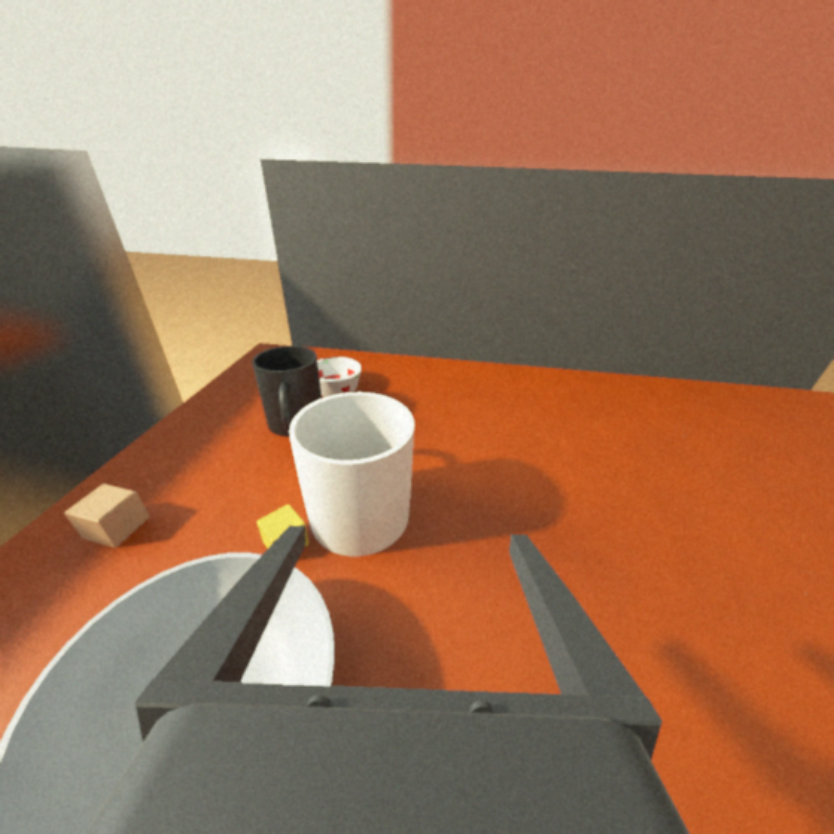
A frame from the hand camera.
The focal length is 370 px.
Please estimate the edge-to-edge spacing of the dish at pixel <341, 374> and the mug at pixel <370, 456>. ~13.7 centimeters.
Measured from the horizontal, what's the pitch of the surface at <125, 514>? ~90°.
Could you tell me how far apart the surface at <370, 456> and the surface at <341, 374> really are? ~24.5 centimeters.
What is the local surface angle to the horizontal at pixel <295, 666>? ~35°.
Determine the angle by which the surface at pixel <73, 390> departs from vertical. ~0°.
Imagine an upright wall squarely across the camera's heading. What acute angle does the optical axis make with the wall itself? ~56°.
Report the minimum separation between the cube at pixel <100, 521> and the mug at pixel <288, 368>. ~14.4 centimeters.
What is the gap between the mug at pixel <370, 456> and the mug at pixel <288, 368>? ~4.3 centimeters.
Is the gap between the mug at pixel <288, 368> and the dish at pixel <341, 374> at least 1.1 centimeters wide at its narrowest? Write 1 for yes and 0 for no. 1
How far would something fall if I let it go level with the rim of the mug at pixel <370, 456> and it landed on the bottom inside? ~10.6 centimeters.
